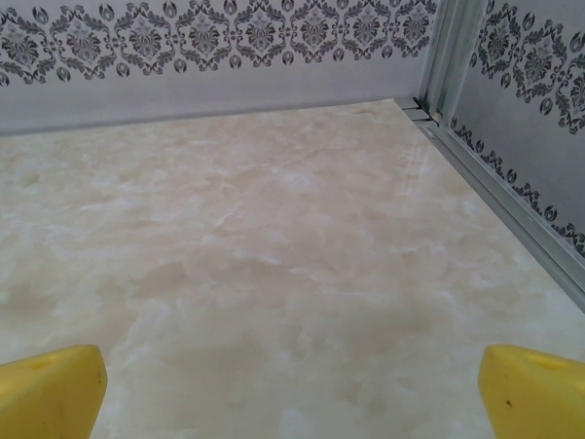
Can you tell me whether the spot at column 420, row 92 or the spot at column 54, row 91 is closer to the camera?
A. the spot at column 420, row 92 B. the spot at column 54, row 91
B. the spot at column 54, row 91
What's nearer the camera in this picture, the spot at column 494, row 96 or the spot at column 369, row 236?
A. the spot at column 369, row 236 B. the spot at column 494, row 96
A. the spot at column 369, row 236
Is the spot at column 397, row 143 less than 110 centimeters from the camera?
A. Yes B. No
A. Yes
